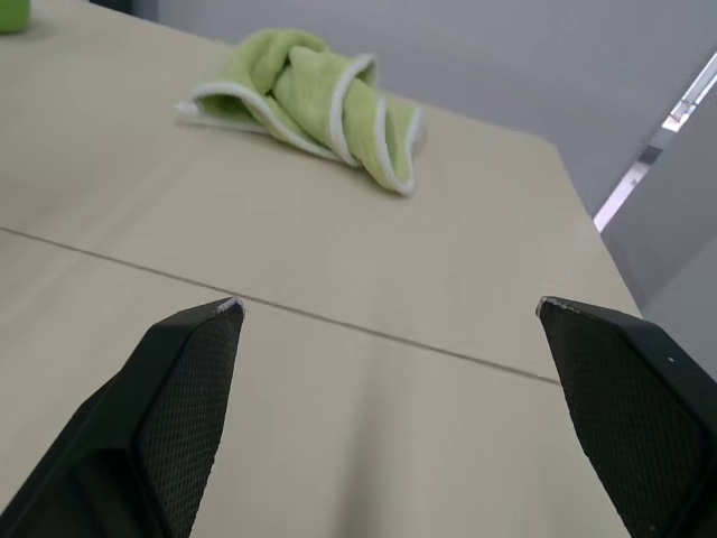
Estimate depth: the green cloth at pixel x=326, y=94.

35 cm

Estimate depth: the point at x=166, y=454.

6 cm

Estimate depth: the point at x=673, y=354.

7 cm

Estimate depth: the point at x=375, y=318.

25 cm

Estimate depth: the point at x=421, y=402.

21 cm

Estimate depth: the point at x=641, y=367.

7 cm

